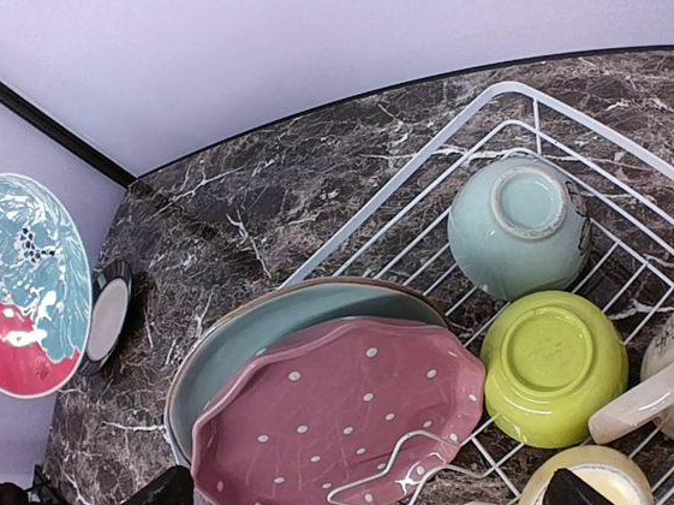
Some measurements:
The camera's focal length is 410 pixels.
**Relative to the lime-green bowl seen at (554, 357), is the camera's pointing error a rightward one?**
no

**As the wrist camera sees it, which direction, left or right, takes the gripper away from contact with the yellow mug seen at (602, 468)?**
left

